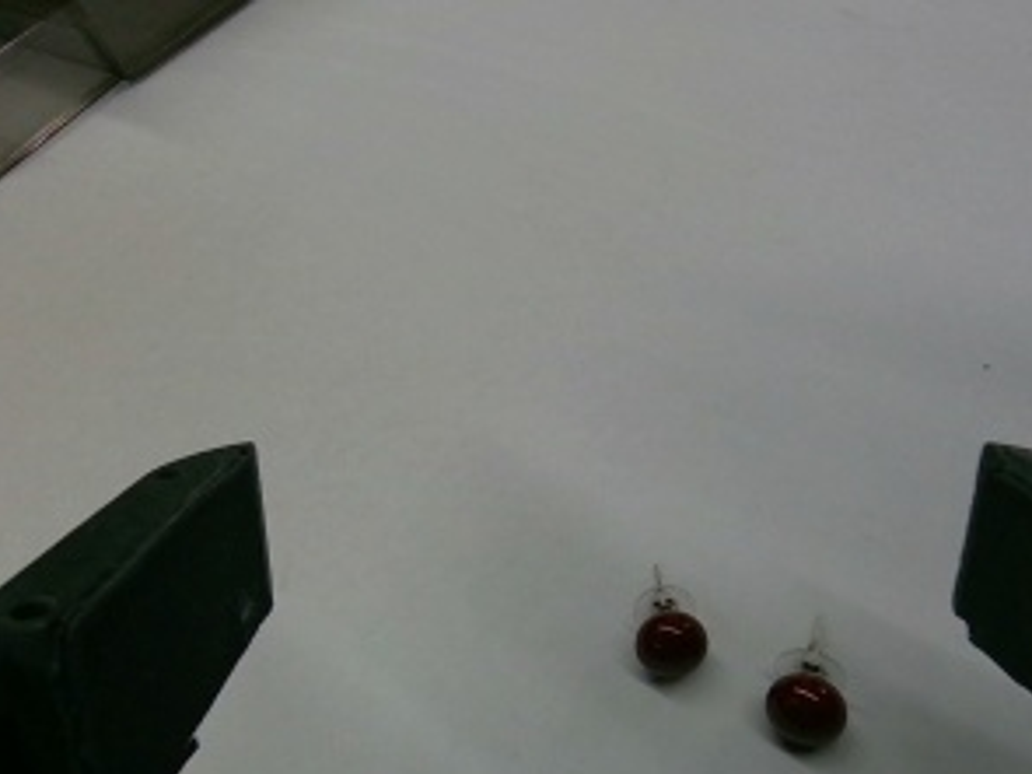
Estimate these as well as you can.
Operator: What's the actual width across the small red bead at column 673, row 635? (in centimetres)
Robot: 1.1 cm.
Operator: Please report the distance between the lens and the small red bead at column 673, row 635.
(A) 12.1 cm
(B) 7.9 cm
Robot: A
